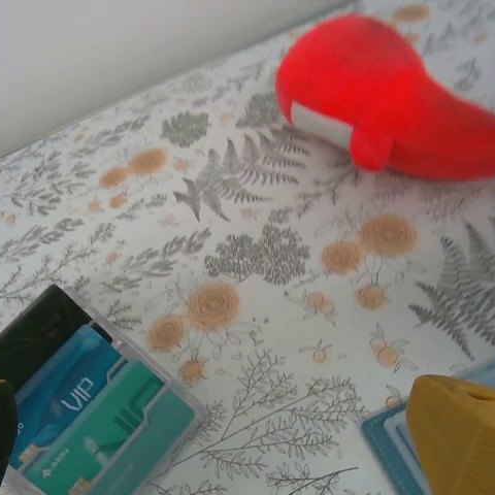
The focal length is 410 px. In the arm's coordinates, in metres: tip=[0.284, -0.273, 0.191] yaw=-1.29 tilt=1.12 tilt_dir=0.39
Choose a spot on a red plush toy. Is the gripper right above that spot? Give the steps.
Red plush toy: pixel (392, 93)
Where the gripper would land: below the image
Offset right in the image ≈ 0.120 m
Offset up in the image ≈ 0.249 m
Image right, in the arm's axes = (cos(yaw), sin(yaw)) = (cos(-1.29), sin(-1.29)) = (0.277, -0.961)
Image up, in the arm's axes = (-sin(yaw), cos(yaw)) = (0.961, 0.277)
Move = offset right × image right + offset up × image up = 0.120 × (0.277, -0.961) + 0.249 × (0.961, 0.277) = (0.273, -0.046) m
Goal = tip + move = (0.284, -0.273) + (0.273, -0.046) = (0.557, -0.319) m
Length of the move = √(0.273² + (-0.046)²) = 0.277 m
Lined up (within 0.02 m)? 0.277 ≥ 0.02, so no
